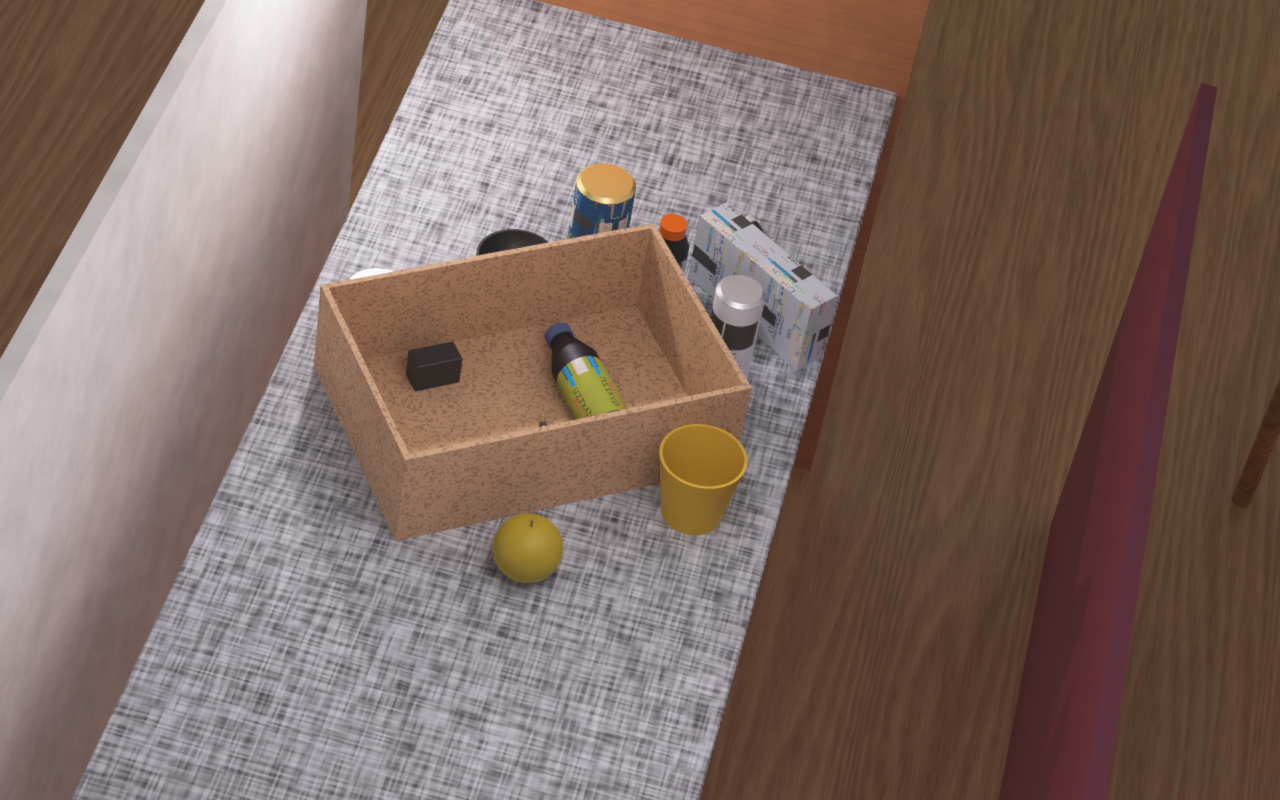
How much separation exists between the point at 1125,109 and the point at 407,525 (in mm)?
2112

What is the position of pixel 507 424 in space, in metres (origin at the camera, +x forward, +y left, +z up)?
(3.228, 0.140, -0.026)

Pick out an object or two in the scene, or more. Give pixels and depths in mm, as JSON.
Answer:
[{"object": "box", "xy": [780, 277], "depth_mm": 3313}, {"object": "block", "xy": [433, 366], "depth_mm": 3226}]

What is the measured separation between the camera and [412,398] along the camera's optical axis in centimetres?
323.6

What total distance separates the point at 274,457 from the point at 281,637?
24.2 centimetres

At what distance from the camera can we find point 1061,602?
366.1 cm

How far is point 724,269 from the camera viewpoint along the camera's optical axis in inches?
132.83

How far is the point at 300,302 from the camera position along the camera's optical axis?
392.1 centimetres

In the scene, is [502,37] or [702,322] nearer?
[702,322]

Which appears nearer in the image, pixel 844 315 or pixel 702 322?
pixel 702 322

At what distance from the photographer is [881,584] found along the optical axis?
4056 mm

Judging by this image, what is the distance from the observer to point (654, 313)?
333.8 centimetres

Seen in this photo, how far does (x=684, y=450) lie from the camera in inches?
124.47

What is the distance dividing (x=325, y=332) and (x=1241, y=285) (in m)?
1.86

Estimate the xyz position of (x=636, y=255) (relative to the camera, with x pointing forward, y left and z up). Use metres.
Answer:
(3.324, 0.004, 0.157)

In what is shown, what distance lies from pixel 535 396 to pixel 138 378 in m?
0.42

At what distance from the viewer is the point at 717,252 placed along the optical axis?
3.37 meters
